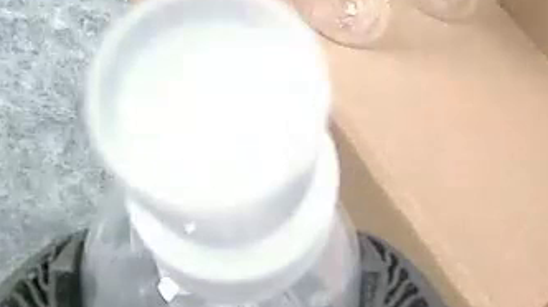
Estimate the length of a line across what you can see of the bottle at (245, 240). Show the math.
Real size ≈ 4.2 cm
Edges: (88, 240), (355, 240)
Apparent size = 355 - 88 = 267 px
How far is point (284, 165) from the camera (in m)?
0.070
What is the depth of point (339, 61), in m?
0.249
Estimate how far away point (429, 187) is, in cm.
23.5
